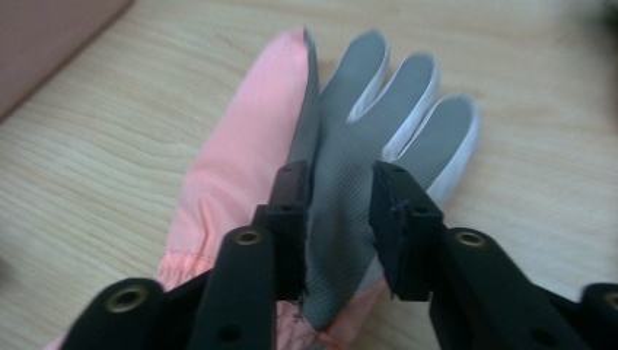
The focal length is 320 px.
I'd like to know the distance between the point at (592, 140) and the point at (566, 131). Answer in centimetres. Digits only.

1.2

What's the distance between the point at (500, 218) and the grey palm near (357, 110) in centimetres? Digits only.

8.3

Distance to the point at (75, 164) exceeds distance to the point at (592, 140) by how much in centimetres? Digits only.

3.7

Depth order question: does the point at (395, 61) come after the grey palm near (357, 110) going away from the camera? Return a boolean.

true

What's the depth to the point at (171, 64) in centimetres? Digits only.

23.1

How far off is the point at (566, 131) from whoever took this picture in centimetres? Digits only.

16.3

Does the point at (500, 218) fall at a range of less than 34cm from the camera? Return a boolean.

true

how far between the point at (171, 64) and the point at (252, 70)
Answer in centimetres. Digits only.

13.2

